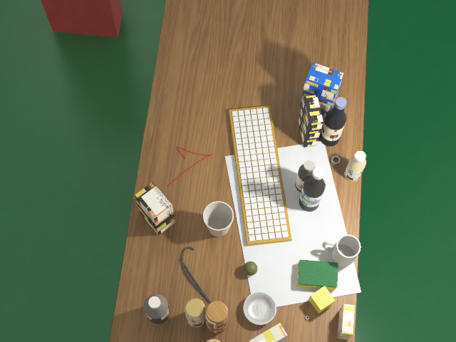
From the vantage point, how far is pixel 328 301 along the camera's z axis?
196.3 cm

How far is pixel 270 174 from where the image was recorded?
213.6 centimetres

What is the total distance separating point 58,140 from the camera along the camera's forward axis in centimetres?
322.0

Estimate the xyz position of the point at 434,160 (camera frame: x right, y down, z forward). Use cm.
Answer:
(91.0, -4.6, 319.7)

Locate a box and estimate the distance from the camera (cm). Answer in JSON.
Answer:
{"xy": [155, 208], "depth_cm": 195.4}

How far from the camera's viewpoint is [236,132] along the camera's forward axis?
2.188 meters

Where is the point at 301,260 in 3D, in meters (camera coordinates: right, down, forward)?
(0.204, 0.249, 2.021)

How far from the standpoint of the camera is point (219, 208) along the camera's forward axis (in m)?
2.050

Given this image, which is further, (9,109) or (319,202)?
(9,109)

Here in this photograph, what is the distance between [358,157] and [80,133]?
1.587 meters

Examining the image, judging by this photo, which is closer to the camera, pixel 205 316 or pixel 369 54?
pixel 205 316

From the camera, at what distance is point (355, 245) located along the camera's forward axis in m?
2.019

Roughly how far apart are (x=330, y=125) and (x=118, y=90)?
150.2cm

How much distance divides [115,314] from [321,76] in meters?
0.887

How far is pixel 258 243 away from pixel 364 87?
615 millimetres

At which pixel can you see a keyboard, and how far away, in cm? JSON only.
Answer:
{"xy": [259, 176], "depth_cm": 213.7}

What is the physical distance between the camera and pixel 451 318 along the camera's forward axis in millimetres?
2931

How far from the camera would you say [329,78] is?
2.077 m

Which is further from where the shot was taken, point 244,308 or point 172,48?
point 172,48
